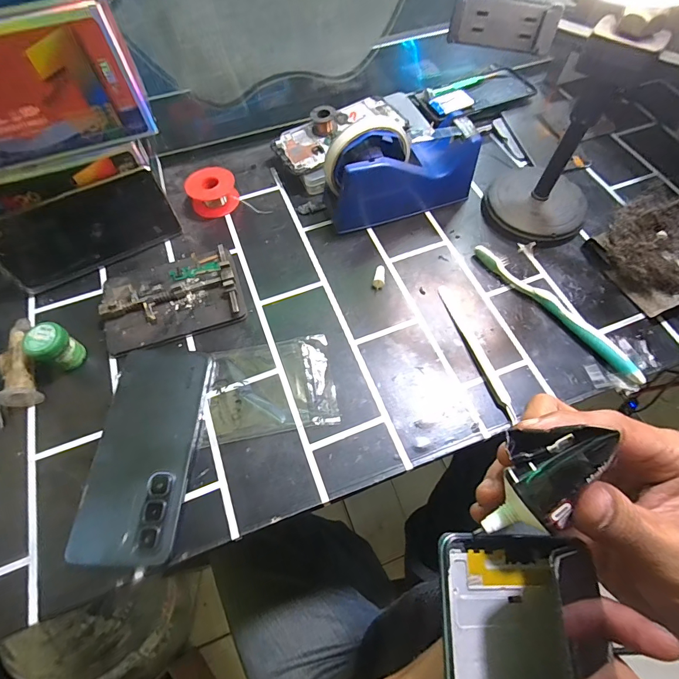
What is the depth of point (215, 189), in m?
0.412
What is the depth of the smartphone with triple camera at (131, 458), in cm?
30.4
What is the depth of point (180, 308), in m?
0.358
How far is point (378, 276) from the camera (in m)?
0.377
